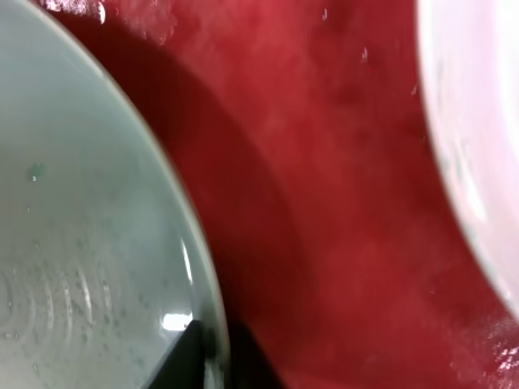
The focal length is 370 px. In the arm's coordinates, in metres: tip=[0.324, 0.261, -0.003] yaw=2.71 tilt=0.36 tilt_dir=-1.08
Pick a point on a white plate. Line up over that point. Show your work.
White plate: pixel (500, 46)
Where the gripper would land: (216, 336)
Offset right in the image ~ 0.054 m
Offset up in the image ~ 0.068 m
Image right, in the arm's axes = (cos(yaw), sin(yaw)) = (cos(2.71), sin(2.71)) = (-0.908, 0.418)
Image up, in the arm's axes = (-sin(yaw), cos(yaw)) = (-0.418, -0.908)
Move = offset right * image right + offset up * image up = 0.054 * (-0.908, 0.418) + 0.068 * (-0.418, -0.908) = (-0.077, -0.039) m
Goal = tip + move = (0.324, 0.261) + (-0.077, -0.039) = (0.247, 0.222) m
Length of the move = sqrt((-0.077)**2 + (-0.039)**2) = 0.086 m
Lined up to begin with (within 0.02 m)? 0.086 >= 0.02, so no
